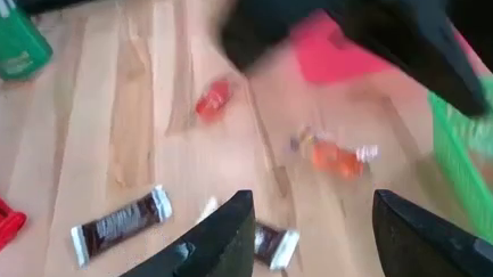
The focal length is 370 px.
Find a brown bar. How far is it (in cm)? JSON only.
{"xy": [122, 223], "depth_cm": 28.5}
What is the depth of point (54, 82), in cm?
41.1
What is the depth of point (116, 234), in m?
0.281
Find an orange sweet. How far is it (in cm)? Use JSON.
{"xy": [336, 155], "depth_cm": 30.5}
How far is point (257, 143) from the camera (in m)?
0.327
